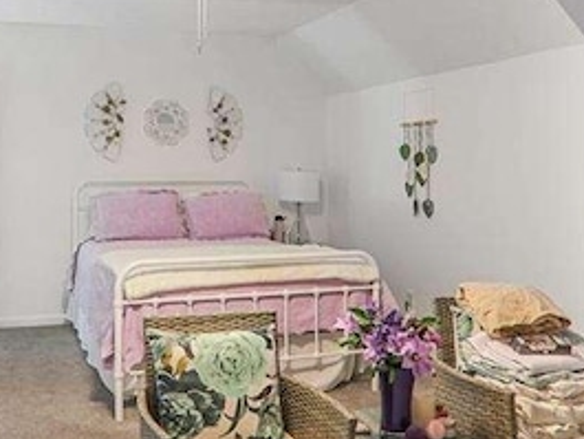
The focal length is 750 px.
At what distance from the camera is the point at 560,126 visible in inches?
158

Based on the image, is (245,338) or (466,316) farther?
(466,316)

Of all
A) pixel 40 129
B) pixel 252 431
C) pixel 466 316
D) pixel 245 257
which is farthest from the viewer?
pixel 40 129

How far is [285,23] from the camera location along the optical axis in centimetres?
580

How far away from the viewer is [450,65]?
16.0 ft

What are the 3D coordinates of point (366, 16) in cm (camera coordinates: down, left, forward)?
(-137, -50, 505)

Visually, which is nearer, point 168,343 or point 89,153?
point 168,343

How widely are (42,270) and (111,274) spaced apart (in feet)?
6.23

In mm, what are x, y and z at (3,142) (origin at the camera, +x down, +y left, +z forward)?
(-598, 2248, 5611)

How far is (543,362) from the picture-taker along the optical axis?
2.59 meters

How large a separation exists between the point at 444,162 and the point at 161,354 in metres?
3.14

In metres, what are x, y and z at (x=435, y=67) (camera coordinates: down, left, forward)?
(-1.01, -0.93, 5.03)

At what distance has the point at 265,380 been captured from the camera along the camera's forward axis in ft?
7.85

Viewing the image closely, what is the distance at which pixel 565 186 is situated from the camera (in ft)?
13.1

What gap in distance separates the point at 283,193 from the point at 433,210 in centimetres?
143

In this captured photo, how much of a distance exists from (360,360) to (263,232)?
1.63 meters

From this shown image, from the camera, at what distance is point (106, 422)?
3.71m

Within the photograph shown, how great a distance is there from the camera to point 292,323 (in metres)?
4.12

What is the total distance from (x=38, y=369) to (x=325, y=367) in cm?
177

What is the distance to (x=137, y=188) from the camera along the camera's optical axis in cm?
596

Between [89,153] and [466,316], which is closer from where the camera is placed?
[466,316]

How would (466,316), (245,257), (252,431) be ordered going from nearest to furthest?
(252,431) < (466,316) < (245,257)

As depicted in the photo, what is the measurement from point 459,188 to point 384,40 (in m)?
1.15
